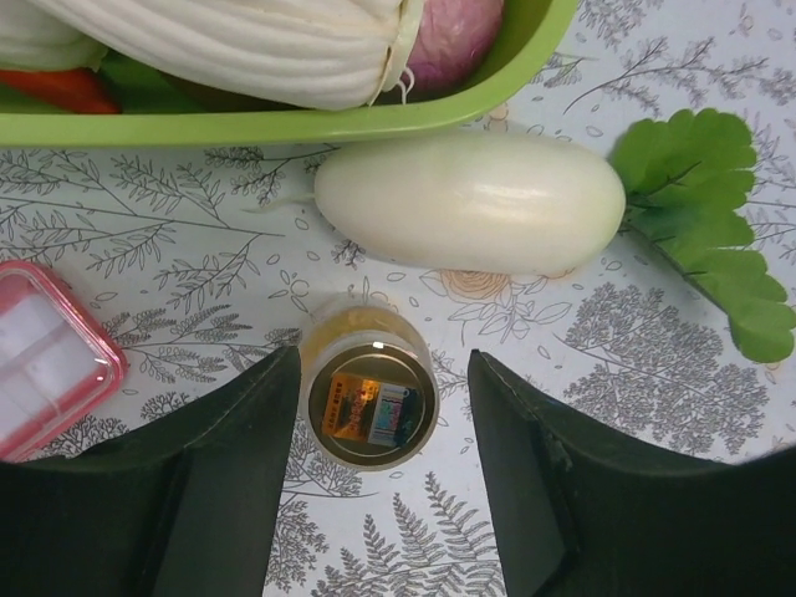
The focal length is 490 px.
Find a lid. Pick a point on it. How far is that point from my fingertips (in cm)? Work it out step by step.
Where the fingertips would meet: pixel (383, 362), depth ≈ 14.9 cm
Lid: pixel (374, 403), depth ≈ 13.7 cm
Ahead = object depth − fingertip depth = 13.7 − 14.9 = -1.2 cm
Right of the fingertips ≈ -0.2 cm
Down from the fingertips ≈ 1.0 cm
Straight-line distance = √(ahead² + right² + down²) = √((-1.2)² + (-0.2)² + 1.0²) = 1.6 cm
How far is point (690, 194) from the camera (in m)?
0.227
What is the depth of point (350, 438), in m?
0.139
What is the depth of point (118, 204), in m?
0.212
